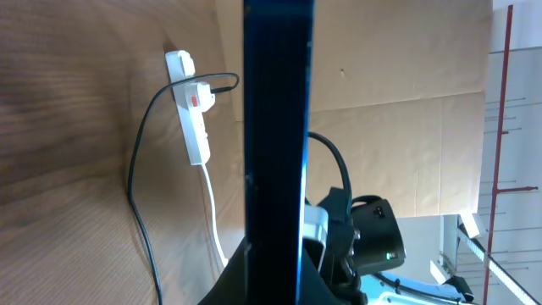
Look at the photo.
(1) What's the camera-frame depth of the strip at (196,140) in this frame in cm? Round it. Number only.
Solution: 50
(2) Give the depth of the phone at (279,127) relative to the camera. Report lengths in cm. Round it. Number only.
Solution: 5
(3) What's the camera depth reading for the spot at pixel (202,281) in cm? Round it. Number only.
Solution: 51
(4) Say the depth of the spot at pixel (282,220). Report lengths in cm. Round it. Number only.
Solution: 6
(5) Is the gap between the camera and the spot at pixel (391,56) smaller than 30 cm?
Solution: No
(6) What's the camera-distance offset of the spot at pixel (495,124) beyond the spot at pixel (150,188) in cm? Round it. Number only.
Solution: 232
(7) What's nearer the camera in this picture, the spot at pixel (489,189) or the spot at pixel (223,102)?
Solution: spot at pixel (223,102)
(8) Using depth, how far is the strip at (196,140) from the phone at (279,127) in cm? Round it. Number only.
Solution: 47
